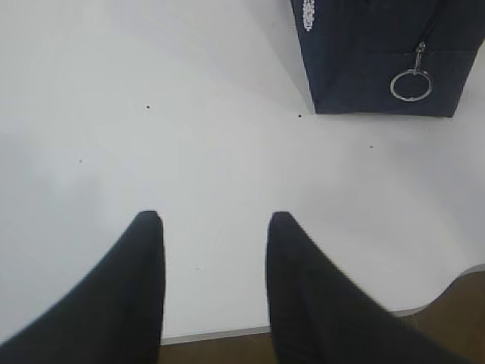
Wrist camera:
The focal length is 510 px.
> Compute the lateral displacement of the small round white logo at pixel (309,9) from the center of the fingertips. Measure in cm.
right: 9
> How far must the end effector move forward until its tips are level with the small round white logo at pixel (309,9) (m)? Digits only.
0.35
